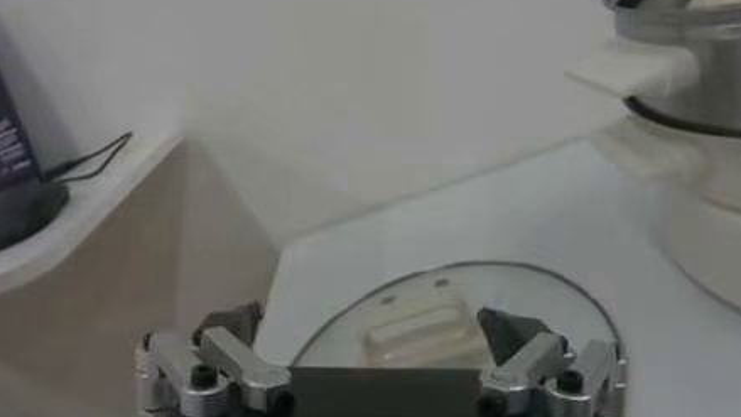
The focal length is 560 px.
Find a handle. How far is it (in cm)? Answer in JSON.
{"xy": [630, 68], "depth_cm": 33.1}
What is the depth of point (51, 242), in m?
0.459
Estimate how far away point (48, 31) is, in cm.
69.4
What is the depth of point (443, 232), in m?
0.631
